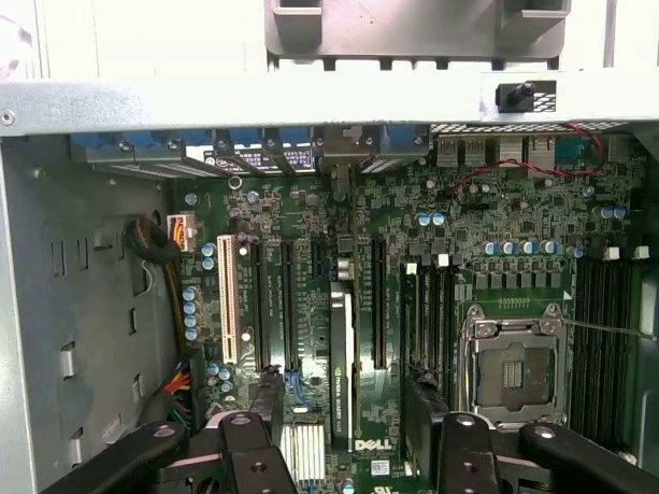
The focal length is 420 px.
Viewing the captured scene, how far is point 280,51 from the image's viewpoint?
0.292 metres

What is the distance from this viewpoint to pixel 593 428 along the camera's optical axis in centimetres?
30.2

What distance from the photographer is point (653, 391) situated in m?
0.291

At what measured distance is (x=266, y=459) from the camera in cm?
8.5

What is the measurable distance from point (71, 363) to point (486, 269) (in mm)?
249

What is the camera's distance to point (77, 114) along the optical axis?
0.133m

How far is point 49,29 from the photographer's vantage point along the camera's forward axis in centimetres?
29.1

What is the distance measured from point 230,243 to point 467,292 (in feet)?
0.538

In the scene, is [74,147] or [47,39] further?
[47,39]

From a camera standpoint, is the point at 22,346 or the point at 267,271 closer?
the point at 22,346

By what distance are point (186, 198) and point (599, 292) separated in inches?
11.45

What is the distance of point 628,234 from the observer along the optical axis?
29.2 centimetres

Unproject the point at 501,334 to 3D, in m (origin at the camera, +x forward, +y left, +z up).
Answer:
(0.293, -0.119, -0.060)

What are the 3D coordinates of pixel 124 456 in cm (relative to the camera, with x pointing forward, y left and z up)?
(8.5, 4.2, -4.3)

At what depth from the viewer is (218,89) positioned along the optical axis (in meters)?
0.133

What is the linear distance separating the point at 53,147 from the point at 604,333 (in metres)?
0.345

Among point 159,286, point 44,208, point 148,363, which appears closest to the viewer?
point 44,208
